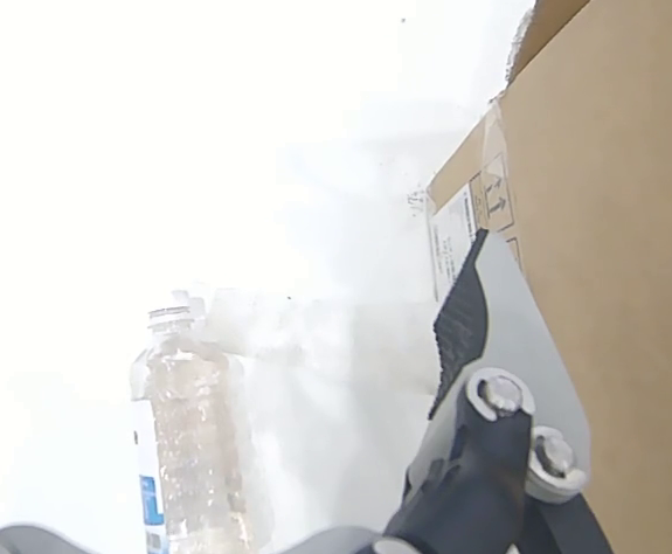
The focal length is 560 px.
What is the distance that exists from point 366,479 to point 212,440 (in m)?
0.103

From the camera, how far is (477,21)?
0.433 meters

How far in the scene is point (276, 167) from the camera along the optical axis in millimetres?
410

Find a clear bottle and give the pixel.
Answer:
(194,451)

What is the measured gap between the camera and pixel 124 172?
40.0cm

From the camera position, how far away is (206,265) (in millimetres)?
398

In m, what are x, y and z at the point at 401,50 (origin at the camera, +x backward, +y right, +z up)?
(-0.427, 0.051, 0.170)

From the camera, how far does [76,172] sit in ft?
1.300

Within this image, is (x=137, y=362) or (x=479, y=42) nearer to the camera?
(x=137, y=362)

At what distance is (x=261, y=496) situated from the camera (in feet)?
1.266

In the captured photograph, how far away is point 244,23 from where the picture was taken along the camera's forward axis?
42.0 centimetres

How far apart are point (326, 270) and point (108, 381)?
0.174 meters

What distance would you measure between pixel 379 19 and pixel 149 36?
0.181 meters

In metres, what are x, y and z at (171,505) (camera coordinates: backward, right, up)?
(-0.376, -0.109, -0.154)

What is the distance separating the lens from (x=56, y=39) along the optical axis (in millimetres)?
407

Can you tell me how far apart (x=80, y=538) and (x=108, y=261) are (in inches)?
7.60
